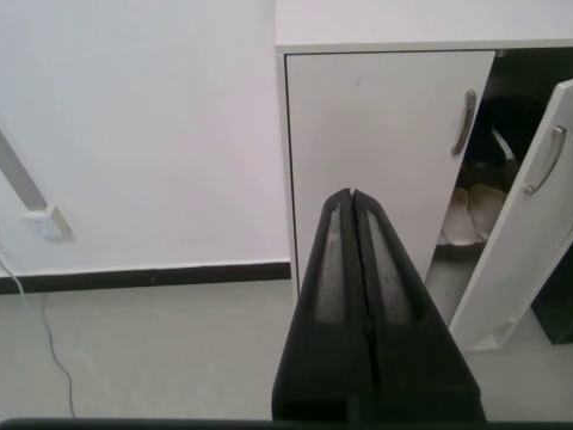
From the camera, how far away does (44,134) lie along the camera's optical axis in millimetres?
879

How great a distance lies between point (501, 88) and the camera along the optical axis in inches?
31.11

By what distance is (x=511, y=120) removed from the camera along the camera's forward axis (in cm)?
72.5

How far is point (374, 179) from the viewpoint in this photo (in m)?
0.59

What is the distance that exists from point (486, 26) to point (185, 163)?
675mm

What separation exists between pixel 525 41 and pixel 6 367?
1350 millimetres

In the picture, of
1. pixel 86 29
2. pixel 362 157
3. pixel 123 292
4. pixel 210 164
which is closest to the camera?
pixel 362 157

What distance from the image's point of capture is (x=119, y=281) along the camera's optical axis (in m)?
1.20

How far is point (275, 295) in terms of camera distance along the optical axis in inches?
46.55

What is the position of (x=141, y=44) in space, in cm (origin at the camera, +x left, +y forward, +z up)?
(26.7, 75.3, 31.5)

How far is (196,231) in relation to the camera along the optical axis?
42.76 inches

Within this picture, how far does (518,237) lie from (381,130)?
0.30 meters

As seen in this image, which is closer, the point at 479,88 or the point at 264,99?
the point at 479,88

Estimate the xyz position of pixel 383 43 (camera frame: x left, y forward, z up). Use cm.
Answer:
(-11.3, 45.0, 19.9)

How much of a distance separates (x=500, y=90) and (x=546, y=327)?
688 mm

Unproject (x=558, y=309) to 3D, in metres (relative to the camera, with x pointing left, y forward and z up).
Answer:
(-0.723, 0.979, -0.253)

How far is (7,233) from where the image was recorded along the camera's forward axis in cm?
108.1

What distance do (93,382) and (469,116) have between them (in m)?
1.07

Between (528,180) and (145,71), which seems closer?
(528,180)

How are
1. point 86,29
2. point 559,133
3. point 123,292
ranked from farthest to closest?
point 123,292
point 86,29
point 559,133

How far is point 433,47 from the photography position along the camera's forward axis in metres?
0.46

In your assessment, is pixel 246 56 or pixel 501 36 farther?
pixel 246 56

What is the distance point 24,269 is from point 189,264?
0.46m
